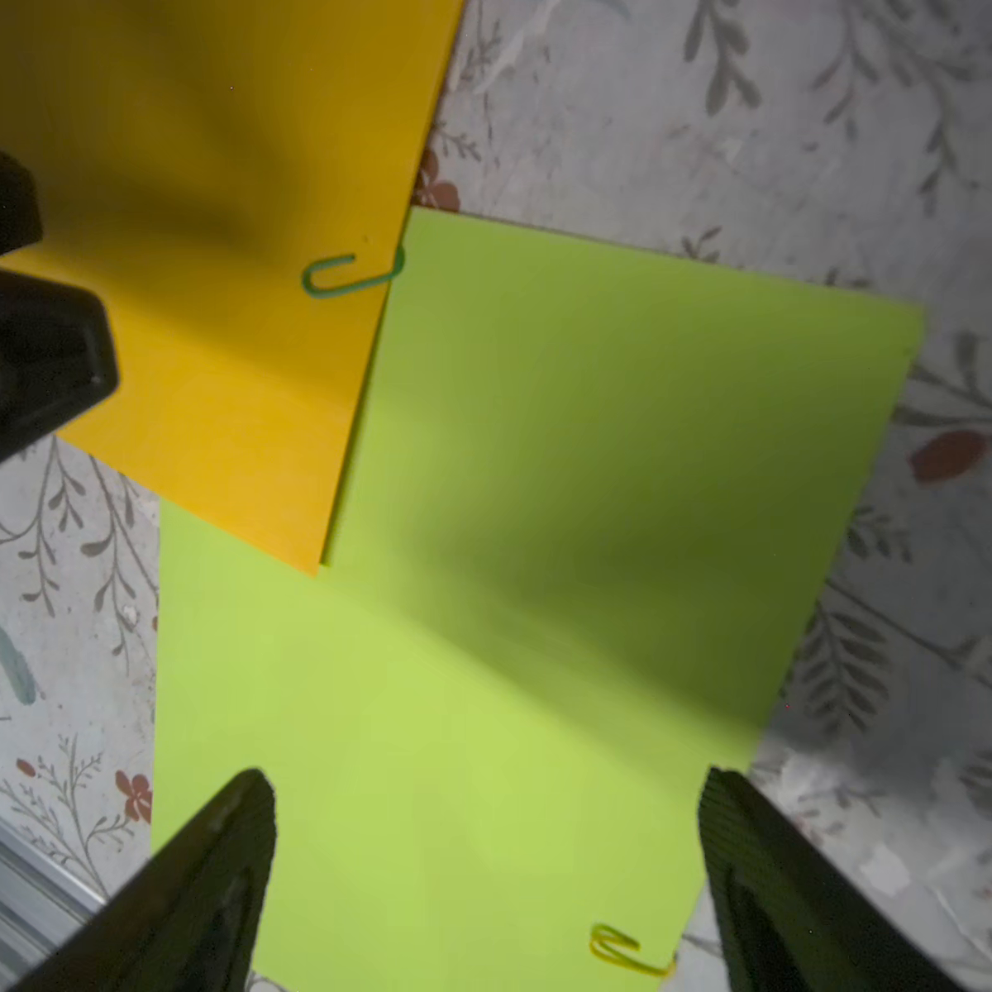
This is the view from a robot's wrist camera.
**Question:** Depth to the yellow paperclip, please.
**Answer:** 13.3 centimeters, roughly.

**Question:** To have my jaws aim straight at the yellow paperclip, which way in my camera view: up or down?
**Answer:** Go down to aim at the yellow paperclip.

**Question:** Left/right offset of the yellow paperclip with respect to the end effector?
**Answer:** 2.7 centimeters right.

